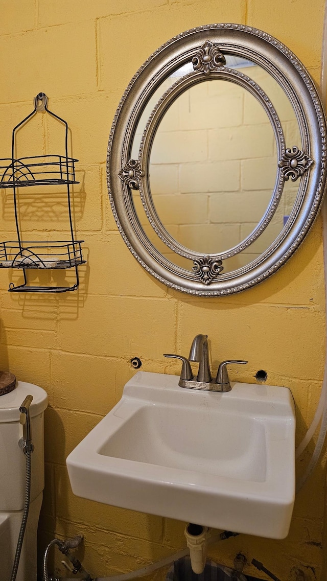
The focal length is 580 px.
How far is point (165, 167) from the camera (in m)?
1.690
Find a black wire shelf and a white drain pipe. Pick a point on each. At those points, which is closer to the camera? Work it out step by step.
Black wire shelf: at (41, 288), depth: about 182.6 cm
White drain pipe: at (196, 545), depth: about 141.4 cm
Comparison: 141.4 < 182.6
Answer: white drain pipe
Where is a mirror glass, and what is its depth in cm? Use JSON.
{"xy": [217, 166], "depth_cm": 164.1}
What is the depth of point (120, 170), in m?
1.721
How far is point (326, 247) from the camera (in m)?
1.568
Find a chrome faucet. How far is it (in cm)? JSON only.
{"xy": [203, 368], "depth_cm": 166.0}
